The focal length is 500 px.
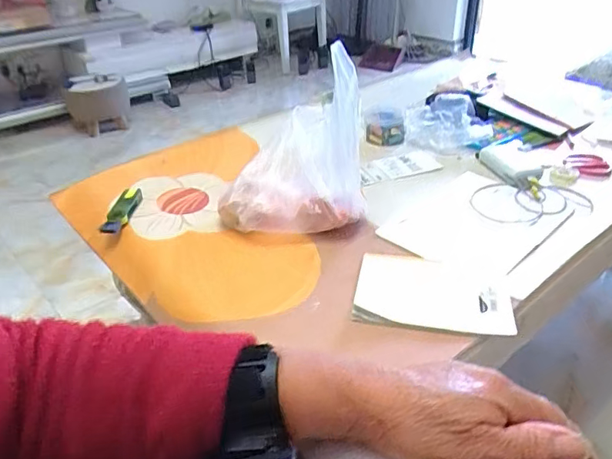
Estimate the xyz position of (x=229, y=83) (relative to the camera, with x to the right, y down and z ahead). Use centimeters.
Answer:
(-41.0, -78.6, 267.7)

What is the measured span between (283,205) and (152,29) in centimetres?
217.1

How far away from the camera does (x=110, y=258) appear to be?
849mm

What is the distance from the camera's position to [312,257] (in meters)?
0.783

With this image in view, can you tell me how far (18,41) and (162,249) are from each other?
79.73 inches

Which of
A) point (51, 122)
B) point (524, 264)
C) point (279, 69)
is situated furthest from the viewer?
point (279, 69)

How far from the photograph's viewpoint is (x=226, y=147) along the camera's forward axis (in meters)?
1.094

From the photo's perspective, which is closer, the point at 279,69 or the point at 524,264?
the point at 524,264

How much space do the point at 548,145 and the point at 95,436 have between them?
1083 millimetres

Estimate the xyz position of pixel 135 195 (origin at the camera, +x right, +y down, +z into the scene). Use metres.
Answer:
(-0.307, -0.060, 0.897)

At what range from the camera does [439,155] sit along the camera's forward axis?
1.041m

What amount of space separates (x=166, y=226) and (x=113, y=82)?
1490 mm

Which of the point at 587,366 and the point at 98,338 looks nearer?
the point at 98,338

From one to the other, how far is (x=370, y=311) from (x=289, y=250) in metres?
0.191

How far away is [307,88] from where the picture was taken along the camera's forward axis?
241.9 centimetres

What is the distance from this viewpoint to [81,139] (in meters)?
2.240

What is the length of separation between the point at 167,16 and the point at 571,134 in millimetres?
2143

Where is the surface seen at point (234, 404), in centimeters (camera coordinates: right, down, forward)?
(-3.8, 9.3, 26.4)

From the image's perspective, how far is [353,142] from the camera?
80.5 cm

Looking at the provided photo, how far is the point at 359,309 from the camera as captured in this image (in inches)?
25.85

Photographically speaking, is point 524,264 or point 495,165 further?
point 495,165

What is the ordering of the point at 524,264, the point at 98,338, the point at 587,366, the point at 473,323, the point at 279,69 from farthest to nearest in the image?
the point at 279,69 → the point at 587,366 → the point at 524,264 → the point at 473,323 → the point at 98,338

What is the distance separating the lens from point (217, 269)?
83.1 cm
